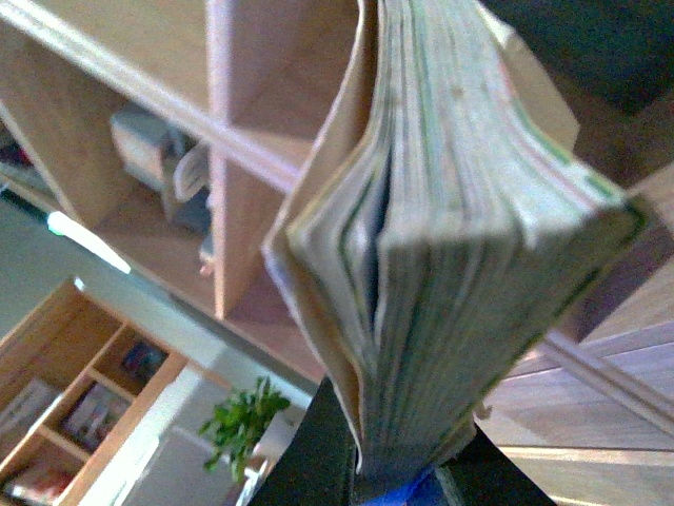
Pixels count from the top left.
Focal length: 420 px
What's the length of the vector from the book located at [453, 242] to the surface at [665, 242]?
13.3 inches
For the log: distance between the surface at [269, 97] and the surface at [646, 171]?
14.1 inches
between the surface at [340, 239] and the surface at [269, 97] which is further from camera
The surface at [269, 97]
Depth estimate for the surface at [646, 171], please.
15.2 inches
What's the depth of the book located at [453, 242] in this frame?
2.3 inches
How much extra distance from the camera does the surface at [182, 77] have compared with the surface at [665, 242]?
2.9 inches
